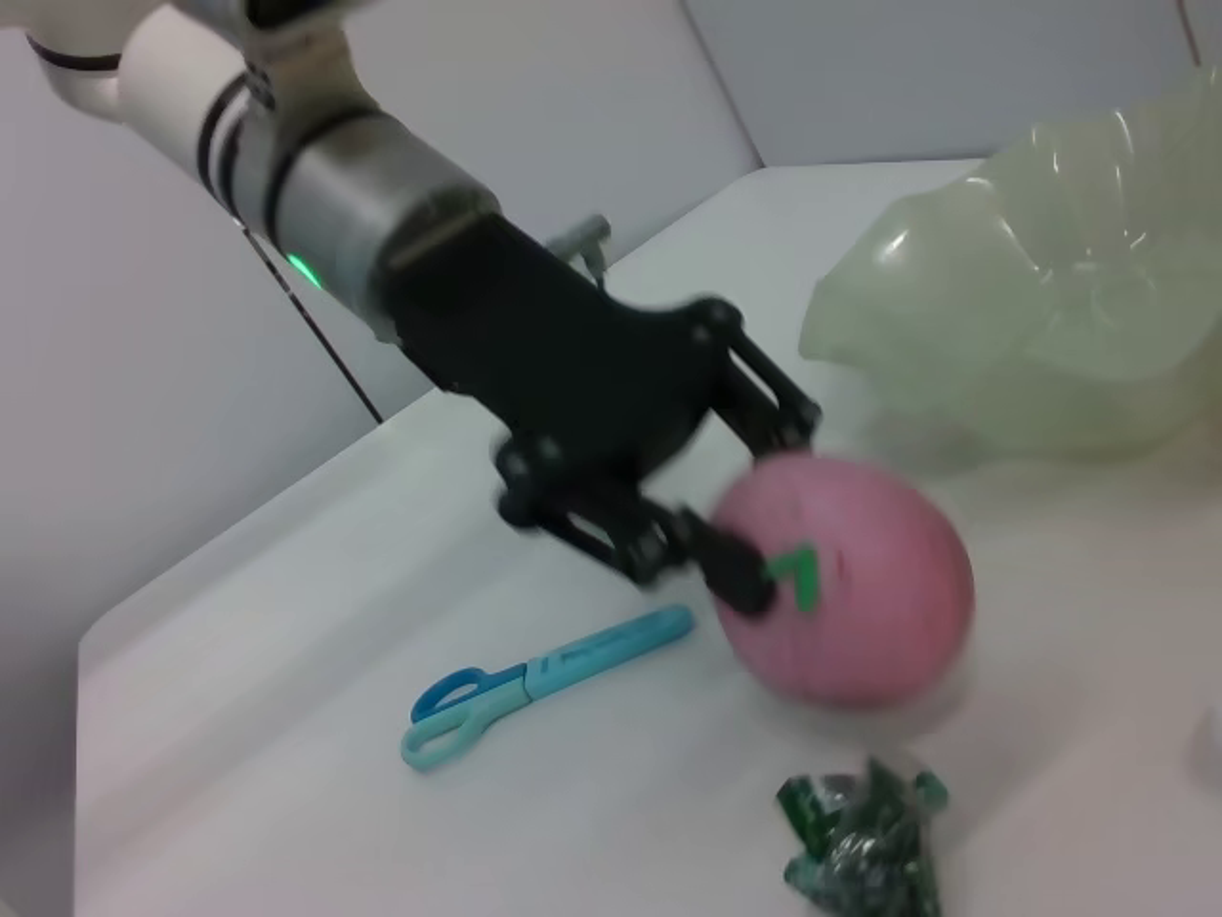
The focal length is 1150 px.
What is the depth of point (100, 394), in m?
0.780
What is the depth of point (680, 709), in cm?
39.3
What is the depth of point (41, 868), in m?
0.821
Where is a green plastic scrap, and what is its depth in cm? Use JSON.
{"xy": [860, 826], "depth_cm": 28.6}
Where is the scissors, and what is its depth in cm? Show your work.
Pixel: (451, 715)
Edges: (401, 743), (637, 617)
Span in the image = √((637 - 401)² + (743 - 617)²) = 268 px
Actual span ≈ 10.3 cm
Distance from the camera = focal length × actual span / span in the image = 1150 × 10.3 / 268 = 44.2 cm
